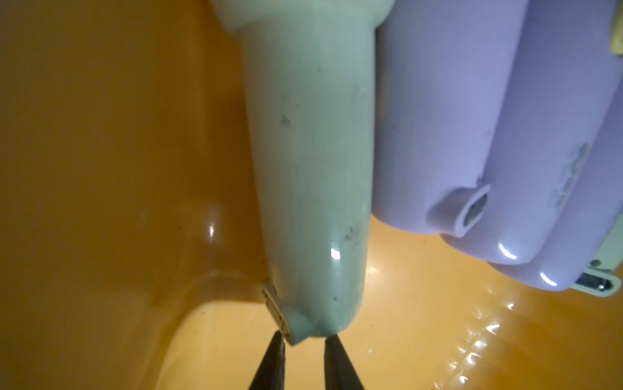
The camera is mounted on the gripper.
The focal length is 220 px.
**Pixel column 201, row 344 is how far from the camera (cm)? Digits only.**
10.2

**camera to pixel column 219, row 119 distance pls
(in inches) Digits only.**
2.9

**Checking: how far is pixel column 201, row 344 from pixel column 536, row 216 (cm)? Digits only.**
14.0

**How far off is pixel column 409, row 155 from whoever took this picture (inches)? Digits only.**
2.5

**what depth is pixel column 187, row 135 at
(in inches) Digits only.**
2.9

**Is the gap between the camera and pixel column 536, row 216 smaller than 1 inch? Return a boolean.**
False

